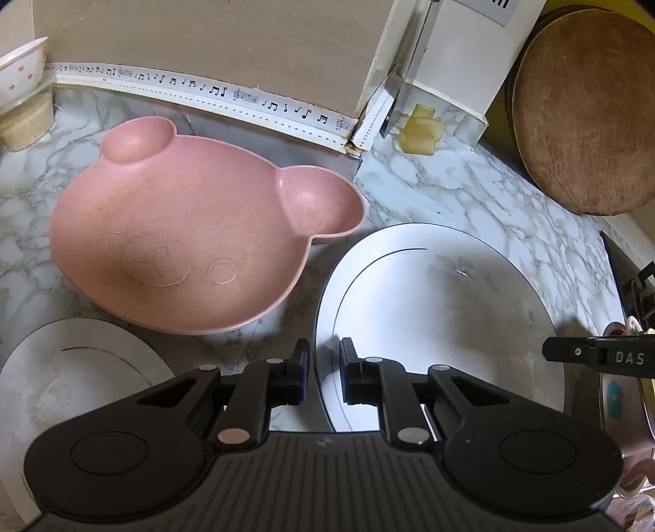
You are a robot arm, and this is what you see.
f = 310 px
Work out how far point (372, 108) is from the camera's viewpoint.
25.2 centimeters
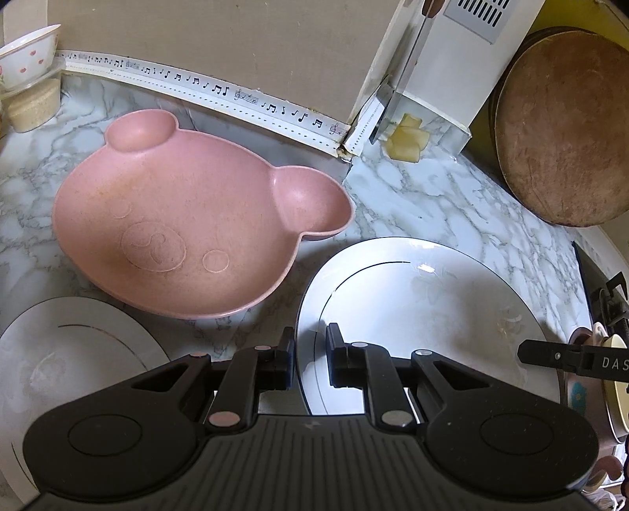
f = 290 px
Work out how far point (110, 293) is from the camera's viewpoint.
13.8 centimeters
